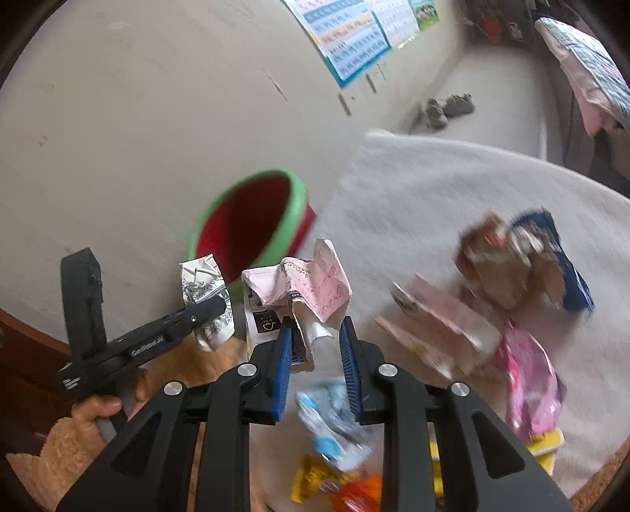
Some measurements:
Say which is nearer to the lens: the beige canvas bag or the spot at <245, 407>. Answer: no beige canvas bag in this image
For the spot at <340, 426> and the spot at <340, 235>, which is farther from the camera? Answer: spot at <340, 235>
Point to the light blue wrapper, then give the depth in cm. Answer: <330, 425>, 17.6 centimeters
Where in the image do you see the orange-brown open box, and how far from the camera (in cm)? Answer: not in the image
brown crumpled paper bag visible? Reply YES or NO. Answer: YES
